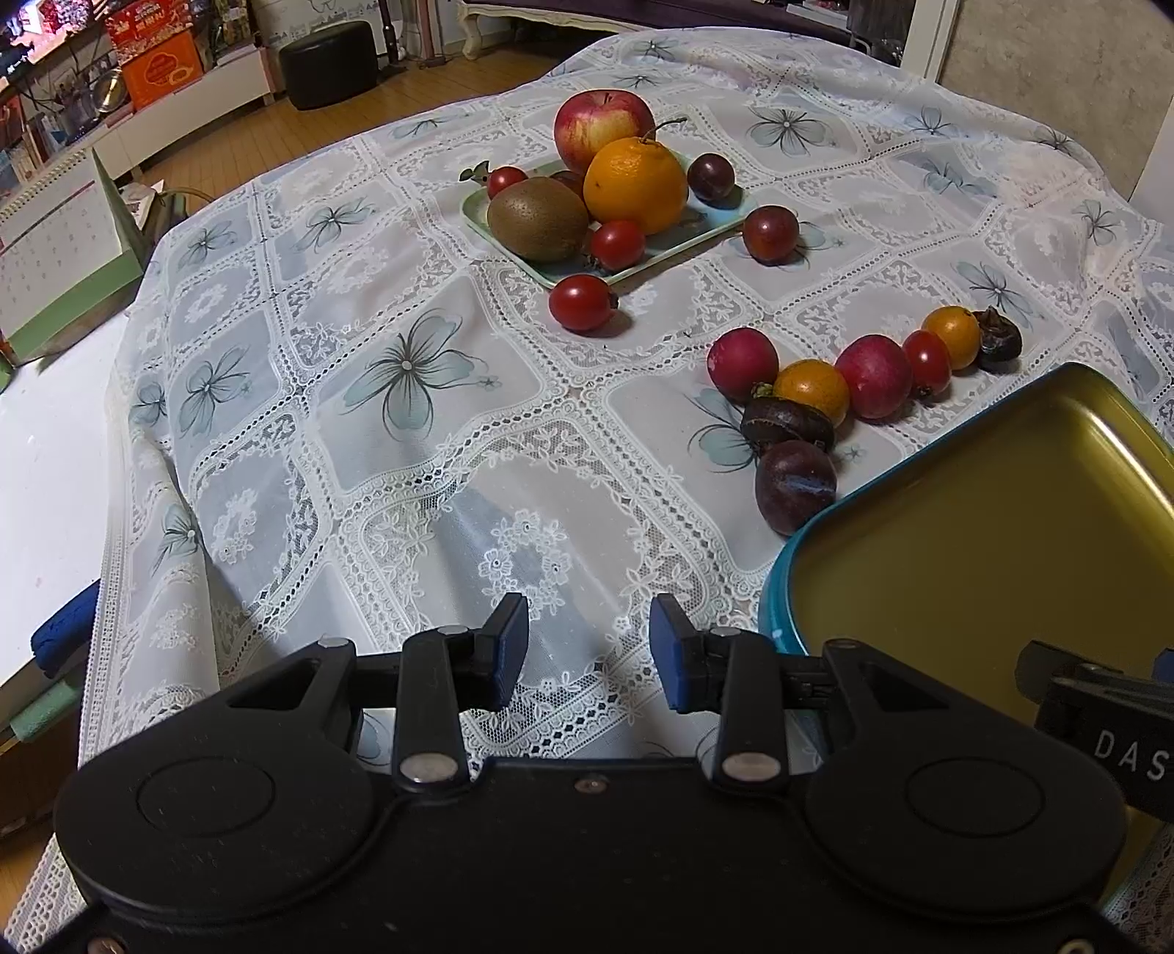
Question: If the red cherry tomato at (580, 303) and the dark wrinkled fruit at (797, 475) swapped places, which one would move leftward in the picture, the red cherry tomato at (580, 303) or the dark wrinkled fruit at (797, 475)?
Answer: The dark wrinkled fruit

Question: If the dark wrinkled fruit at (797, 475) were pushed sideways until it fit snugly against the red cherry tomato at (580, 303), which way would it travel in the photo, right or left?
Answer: Left

